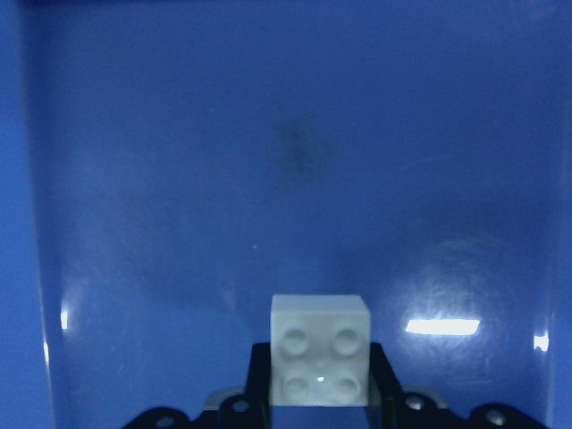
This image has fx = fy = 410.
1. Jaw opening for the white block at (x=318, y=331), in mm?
31
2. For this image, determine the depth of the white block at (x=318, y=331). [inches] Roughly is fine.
5
